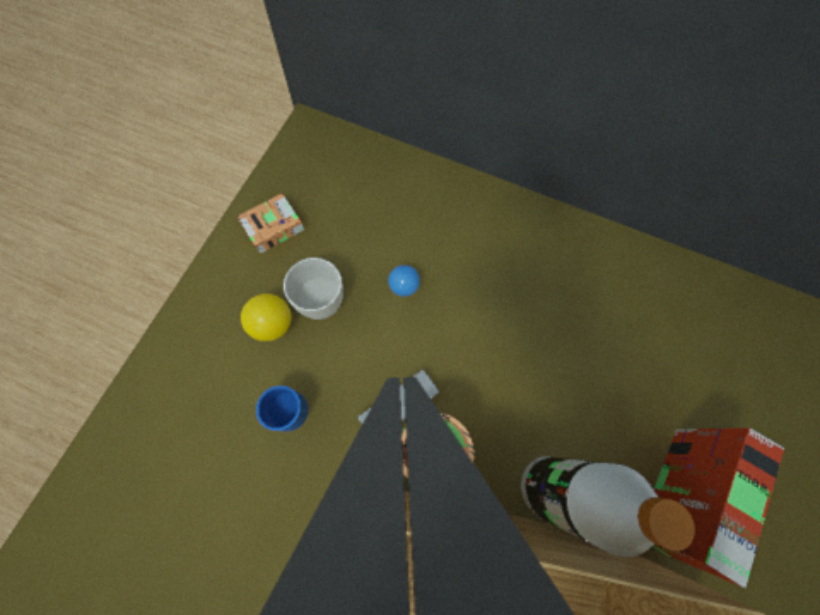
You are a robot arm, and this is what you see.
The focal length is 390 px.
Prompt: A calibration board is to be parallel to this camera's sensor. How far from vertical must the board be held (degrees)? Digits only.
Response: 71

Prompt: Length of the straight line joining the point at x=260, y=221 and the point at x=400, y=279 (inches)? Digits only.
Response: 8.0

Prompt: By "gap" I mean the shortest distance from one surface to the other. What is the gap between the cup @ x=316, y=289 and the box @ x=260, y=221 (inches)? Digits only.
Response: 2.6

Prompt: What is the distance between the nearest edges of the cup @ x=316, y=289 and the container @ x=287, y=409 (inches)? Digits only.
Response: 3.4

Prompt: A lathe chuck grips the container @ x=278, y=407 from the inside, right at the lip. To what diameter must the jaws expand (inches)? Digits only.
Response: 1.6

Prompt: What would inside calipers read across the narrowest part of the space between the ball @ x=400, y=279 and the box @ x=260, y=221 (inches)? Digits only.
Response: 5.5

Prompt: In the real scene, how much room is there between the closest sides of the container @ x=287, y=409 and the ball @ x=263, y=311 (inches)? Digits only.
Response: 2.3

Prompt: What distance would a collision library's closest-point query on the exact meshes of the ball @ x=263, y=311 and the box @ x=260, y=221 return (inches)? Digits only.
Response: 2.9

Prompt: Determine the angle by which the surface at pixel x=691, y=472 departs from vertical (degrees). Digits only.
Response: 0

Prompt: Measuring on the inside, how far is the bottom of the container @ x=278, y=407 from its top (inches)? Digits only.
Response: 1.6

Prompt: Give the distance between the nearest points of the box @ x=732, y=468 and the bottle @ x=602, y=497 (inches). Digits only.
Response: 2.8

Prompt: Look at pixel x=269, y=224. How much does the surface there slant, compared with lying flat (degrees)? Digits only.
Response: 1

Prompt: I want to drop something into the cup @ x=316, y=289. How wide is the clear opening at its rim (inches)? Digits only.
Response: 2.5

